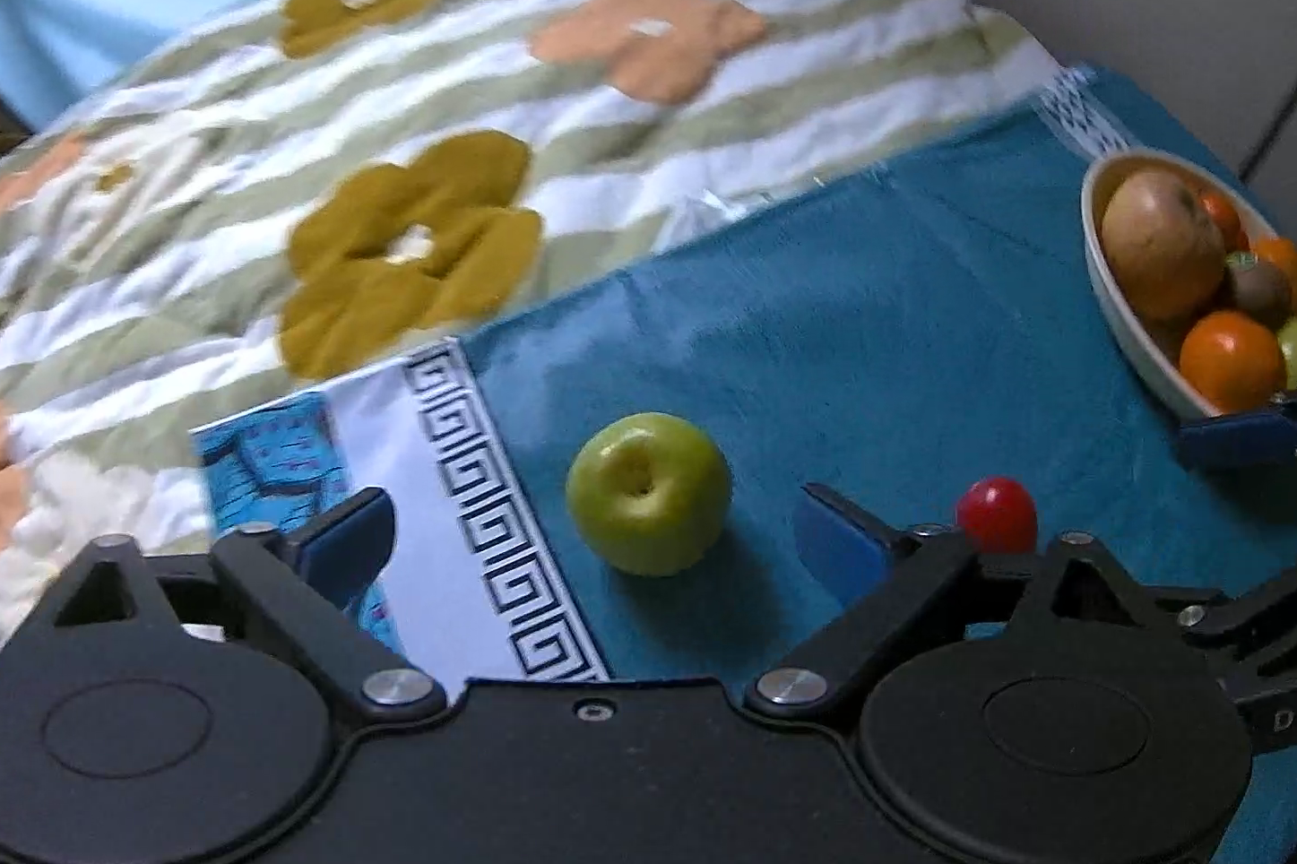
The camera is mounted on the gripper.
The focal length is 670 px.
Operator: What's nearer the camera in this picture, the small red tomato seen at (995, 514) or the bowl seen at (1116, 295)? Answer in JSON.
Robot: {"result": "small red tomato"}
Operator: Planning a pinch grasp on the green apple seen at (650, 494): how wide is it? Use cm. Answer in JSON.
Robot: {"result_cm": 5.2}
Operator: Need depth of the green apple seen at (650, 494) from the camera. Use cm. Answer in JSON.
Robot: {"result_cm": 19.8}
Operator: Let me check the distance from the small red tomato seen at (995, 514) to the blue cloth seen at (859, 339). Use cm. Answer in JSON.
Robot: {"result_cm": 10.1}
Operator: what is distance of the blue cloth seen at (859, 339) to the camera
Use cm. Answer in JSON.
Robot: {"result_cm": 27.5}
